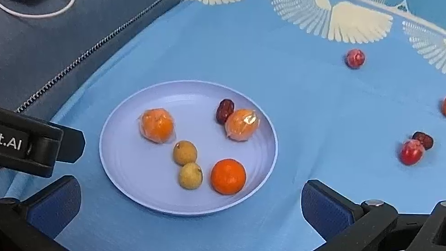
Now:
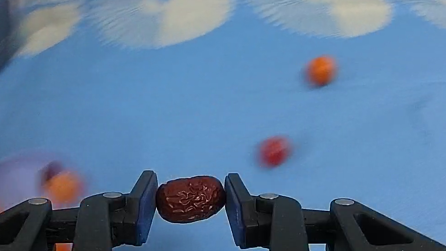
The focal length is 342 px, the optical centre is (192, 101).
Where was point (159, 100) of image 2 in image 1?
[325, 82]
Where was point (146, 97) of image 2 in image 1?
[314, 75]
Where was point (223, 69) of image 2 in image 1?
[378, 76]
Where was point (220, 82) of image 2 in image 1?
[375, 86]
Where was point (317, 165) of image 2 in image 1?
[437, 174]
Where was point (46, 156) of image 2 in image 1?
[228, 91]
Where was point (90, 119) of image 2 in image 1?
[264, 76]
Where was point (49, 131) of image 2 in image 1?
[223, 73]
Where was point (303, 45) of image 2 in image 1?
[440, 81]
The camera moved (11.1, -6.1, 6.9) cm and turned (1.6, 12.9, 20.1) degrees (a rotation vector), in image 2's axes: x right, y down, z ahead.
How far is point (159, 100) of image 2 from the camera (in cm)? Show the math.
Match in image 1: (325, 82)
Lens distortion: too large to triangulate
Depth ≈ 44.0 cm
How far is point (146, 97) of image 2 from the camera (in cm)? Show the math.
Match in image 1: (314, 75)
Lens distortion: too large to triangulate
Depth ≈ 44.8 cm
